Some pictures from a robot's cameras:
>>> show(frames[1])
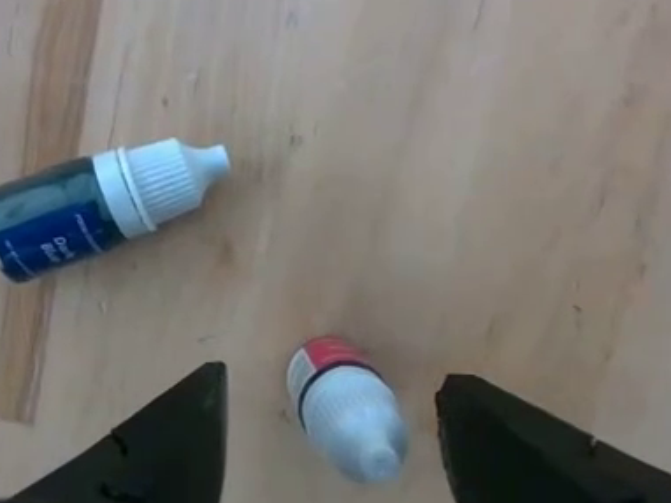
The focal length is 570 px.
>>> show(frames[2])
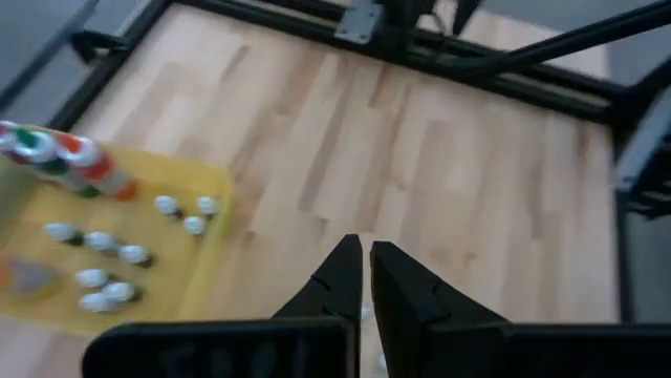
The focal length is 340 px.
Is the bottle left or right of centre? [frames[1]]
left

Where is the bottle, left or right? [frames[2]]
left

